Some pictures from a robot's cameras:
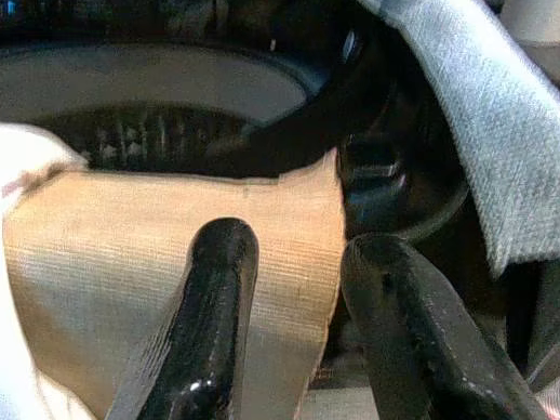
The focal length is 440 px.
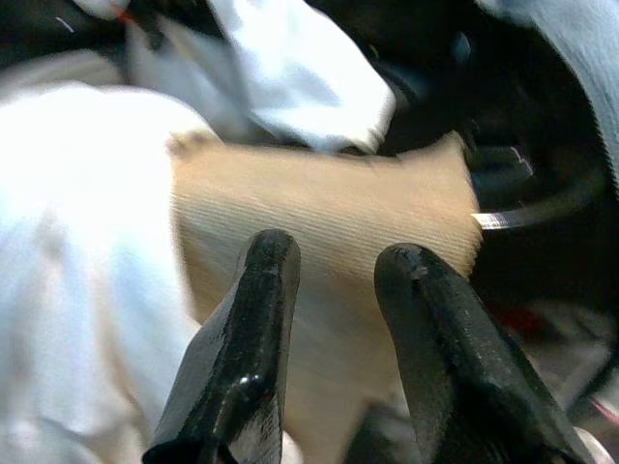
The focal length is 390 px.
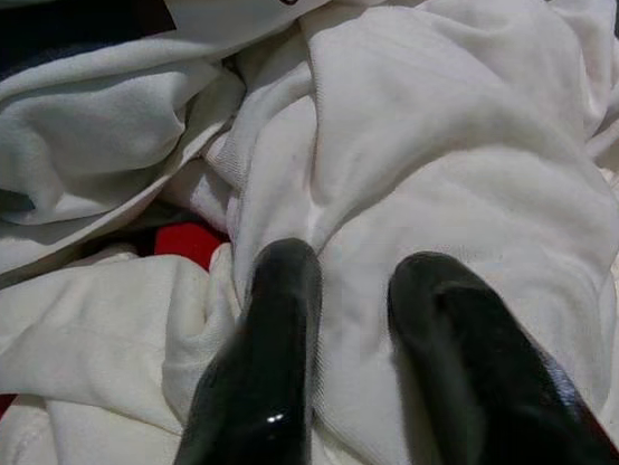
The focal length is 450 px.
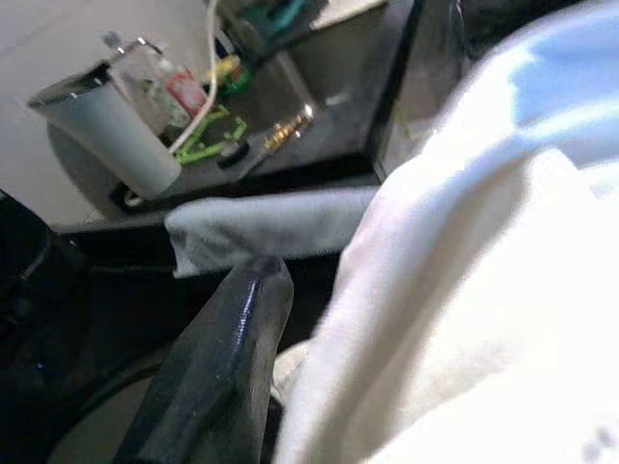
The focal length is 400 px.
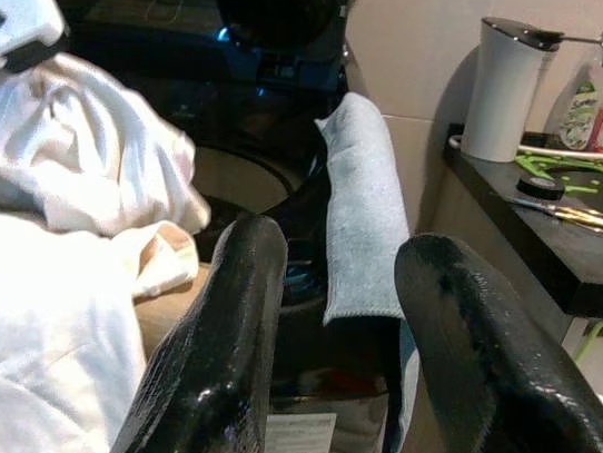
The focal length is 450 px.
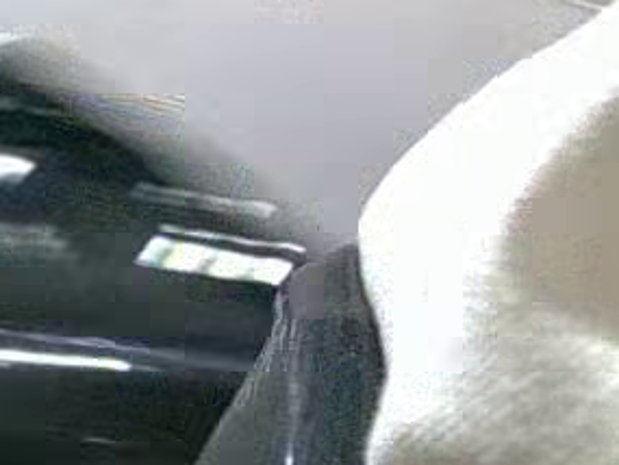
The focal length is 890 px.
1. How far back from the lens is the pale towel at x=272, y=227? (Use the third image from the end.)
~27.5 cm
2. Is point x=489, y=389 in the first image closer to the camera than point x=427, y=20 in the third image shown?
yes
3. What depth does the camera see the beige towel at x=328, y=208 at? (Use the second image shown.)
~12.5 cm
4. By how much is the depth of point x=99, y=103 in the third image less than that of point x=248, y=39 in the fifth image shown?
45.8 cm
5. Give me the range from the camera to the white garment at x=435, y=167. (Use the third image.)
~13.0 cm
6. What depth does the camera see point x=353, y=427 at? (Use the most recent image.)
~6.5 cm
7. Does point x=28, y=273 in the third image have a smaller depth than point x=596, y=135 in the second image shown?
yes
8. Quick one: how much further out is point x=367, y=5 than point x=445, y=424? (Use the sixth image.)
~75.8 cm
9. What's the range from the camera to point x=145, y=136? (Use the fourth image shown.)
~69.8 cm
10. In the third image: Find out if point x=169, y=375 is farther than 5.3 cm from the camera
yes
